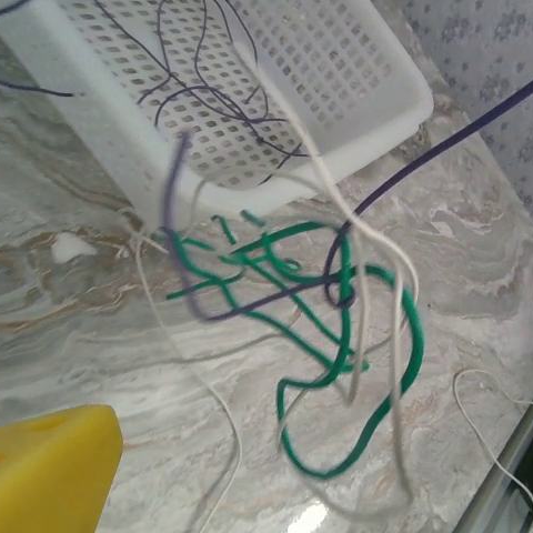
to get to the white basket near (337,77), which way does the gripper go and how far on each axis
Answer in a sentence.
It needs 0 cm to the right, 6 cm up and 34 cm forward.
